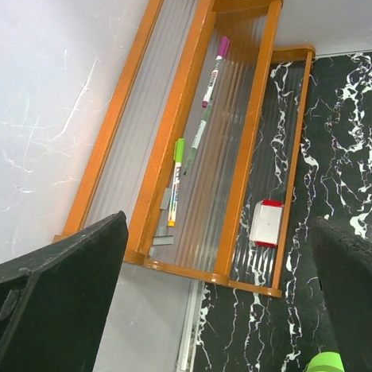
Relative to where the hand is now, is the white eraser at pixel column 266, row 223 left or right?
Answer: Going by the photo, right.
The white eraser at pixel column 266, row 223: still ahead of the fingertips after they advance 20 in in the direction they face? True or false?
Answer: False.
